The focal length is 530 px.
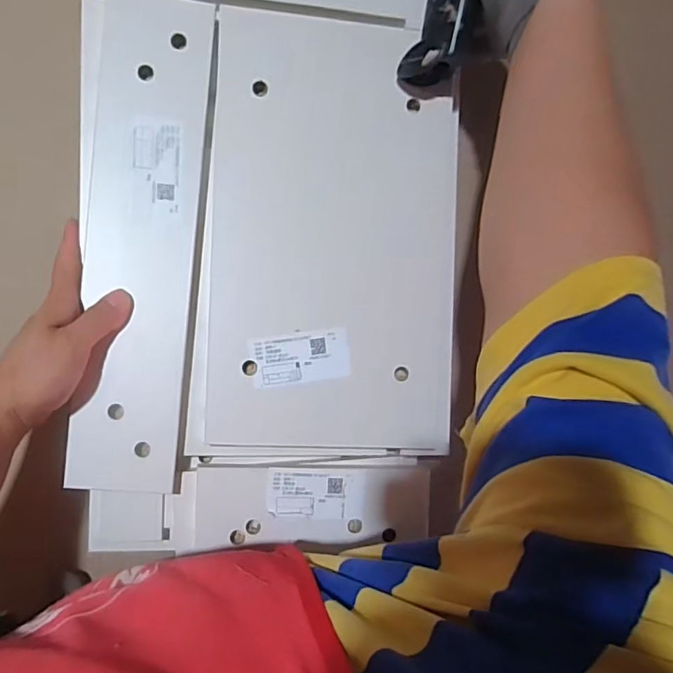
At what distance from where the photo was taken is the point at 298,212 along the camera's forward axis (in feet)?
1.412

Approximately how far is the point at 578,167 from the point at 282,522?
310 millimetres

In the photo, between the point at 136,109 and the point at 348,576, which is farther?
the point at 136,109

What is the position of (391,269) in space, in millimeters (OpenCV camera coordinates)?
(39, -49, 435)

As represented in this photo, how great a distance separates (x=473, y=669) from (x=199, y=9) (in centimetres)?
46.1

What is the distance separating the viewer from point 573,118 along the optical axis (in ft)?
1.104

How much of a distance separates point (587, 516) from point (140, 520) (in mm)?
345

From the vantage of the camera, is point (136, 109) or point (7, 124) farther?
point (7, 124)

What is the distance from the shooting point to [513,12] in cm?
37.9

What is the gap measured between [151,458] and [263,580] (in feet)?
0.510

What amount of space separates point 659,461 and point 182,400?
30.5cm

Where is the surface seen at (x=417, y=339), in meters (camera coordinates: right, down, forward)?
(0.061, 0.007, 0.436)

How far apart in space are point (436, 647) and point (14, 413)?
0.294 meters

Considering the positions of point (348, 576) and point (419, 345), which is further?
point (419, 345)

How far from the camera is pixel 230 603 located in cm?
25.4

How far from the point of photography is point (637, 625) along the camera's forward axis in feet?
0.614

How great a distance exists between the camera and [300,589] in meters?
0.263

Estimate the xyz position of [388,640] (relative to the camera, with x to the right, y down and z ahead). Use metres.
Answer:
(0.021, 0.132, 0.218)

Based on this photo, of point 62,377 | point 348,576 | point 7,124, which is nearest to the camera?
point 348,576

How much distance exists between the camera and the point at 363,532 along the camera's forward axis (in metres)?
0.420

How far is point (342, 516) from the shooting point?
41.6 cm

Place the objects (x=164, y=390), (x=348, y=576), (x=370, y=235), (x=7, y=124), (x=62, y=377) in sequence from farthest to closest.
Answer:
(x=7, y=124) → (x=370, y=235) → (x=164, y=390) → (x=62, y=377) → (x=348, y=576)

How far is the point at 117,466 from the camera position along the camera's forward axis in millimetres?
377
